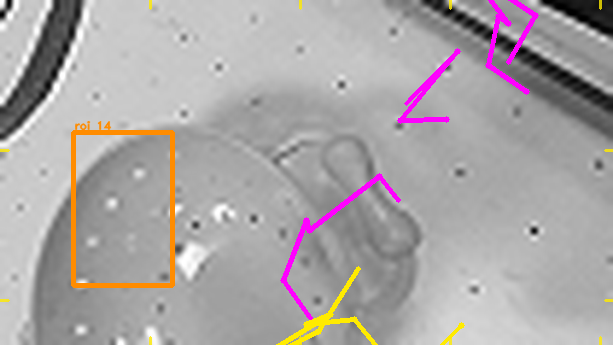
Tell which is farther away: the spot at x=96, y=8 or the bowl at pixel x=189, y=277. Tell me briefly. The spot at x=96, y=8 lies farther out.
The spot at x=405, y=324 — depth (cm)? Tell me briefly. About 17.8 cm from the camera.
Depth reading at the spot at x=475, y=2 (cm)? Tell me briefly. The depth is 16.3 cm.
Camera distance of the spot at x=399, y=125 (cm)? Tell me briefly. 18.5 cm or so.
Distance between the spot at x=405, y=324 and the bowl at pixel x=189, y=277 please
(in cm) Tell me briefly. About 7.9 cm apart.
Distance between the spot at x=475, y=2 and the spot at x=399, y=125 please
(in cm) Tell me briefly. About 4.5 cm, straight-line.
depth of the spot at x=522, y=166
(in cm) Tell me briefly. It's 16.8 cm away.
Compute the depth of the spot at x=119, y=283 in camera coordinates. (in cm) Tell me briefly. 19.5 cm.
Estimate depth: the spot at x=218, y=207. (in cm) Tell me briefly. Depth: 18.9 cm.
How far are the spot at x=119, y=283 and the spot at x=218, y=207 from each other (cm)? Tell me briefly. About 4.9 cm apart.
